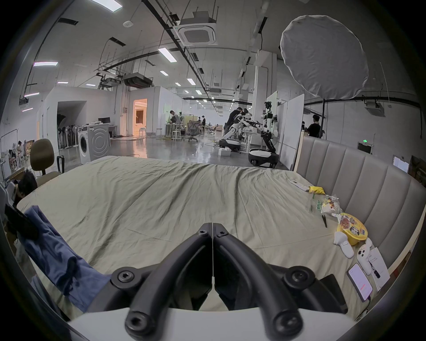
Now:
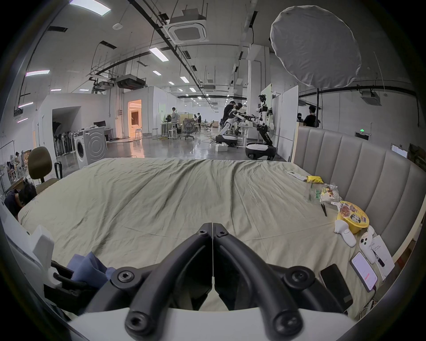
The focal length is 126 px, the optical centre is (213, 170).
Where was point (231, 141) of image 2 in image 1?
[234, 146]
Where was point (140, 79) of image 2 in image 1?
[147, 78]
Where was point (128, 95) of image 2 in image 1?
[134, 93]
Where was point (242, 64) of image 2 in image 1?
[249, 69]
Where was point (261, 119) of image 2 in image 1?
[265, 126]
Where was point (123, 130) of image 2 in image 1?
[127, 128]
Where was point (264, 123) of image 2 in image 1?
[268, 129]
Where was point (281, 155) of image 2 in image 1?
[283, 163]
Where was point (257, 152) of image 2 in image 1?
[260, 159]
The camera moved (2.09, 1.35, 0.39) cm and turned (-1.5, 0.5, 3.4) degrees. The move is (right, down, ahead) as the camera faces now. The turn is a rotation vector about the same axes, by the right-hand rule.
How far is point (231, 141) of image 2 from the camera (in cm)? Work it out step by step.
In image 1: (234, 146)
Lens distortion: small
Corrected for the turn = (234, 146) rotated by (1.5, -0.5, -3.4) degrees = (231, 141)
Disparity in x = 231 − 231 = 0 px, too small to triangulate
Depth by eye ≈ 391.7 cm
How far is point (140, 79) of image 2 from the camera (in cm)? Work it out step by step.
In image 1: (147, 78)
Lens distortion: too large to triangulate
Depth by eye ≈ 505.8 cm
